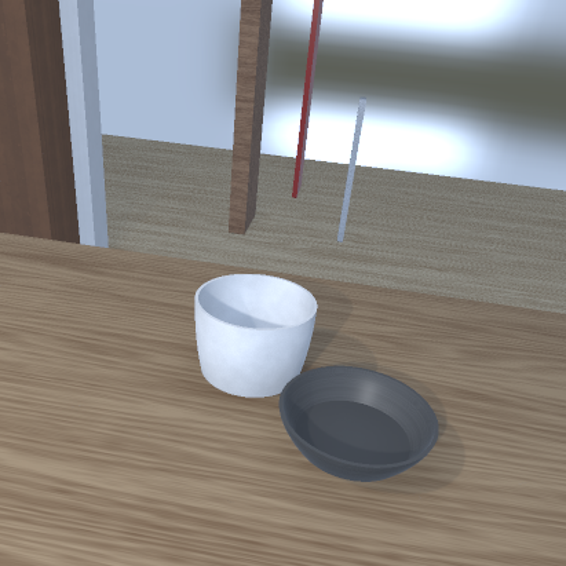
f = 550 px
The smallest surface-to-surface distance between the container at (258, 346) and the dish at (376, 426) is 12 millimetres.
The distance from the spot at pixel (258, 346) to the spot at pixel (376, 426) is 119 millimetres.
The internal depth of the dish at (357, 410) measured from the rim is 26 millimetres.
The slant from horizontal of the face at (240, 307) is 85°.
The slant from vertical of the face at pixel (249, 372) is 7°.
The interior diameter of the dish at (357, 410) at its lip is 118 millimetres.
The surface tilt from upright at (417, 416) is 27°.
